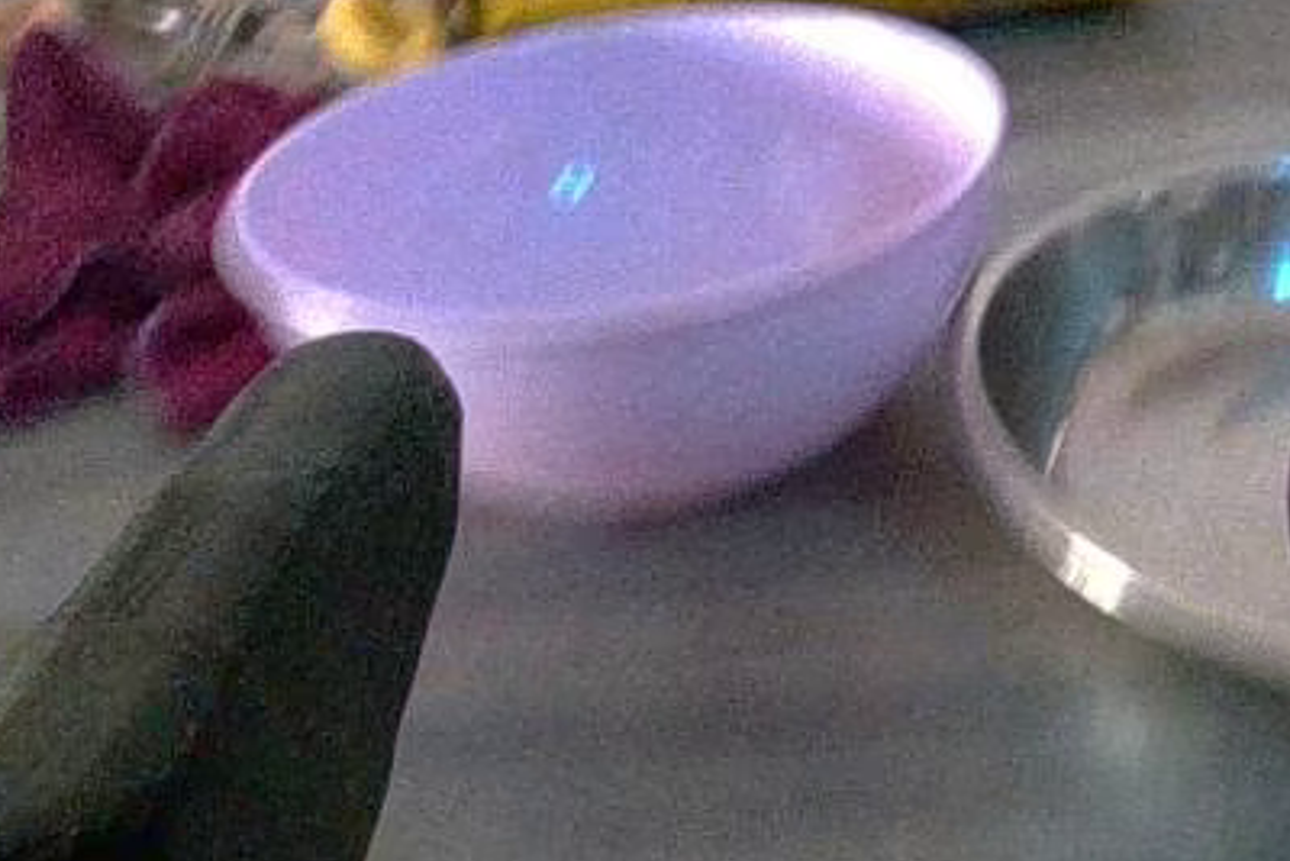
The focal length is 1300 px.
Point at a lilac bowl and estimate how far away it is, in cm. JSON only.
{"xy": [614, 233], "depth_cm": 28.4}
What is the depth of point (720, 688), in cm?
20.5
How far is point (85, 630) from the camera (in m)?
0.063
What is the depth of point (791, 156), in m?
0.281
